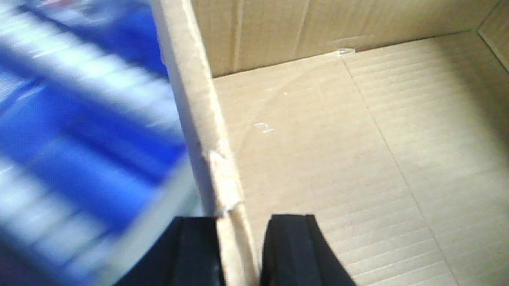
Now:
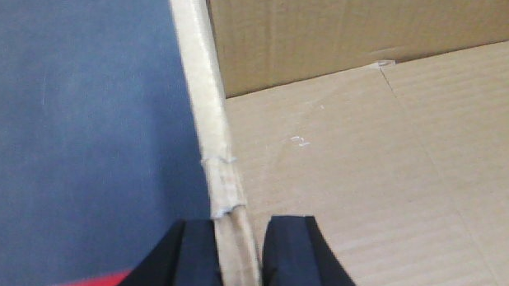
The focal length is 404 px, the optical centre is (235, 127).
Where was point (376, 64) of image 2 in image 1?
[337, 52]
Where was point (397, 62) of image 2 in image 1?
[357, 50]
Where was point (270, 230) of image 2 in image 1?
on the gripper
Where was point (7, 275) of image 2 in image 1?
out of view
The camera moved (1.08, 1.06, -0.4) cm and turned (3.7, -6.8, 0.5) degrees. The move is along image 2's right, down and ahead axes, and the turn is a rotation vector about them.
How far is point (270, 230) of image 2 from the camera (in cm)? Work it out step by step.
Match in image 1: it moves with the camera, so can't triangulate
Depth ≈ 9.5 cm
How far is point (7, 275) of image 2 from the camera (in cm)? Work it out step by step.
Match in image 1: out of view, so can't triangulate
Depth ≈ 40.2 cm
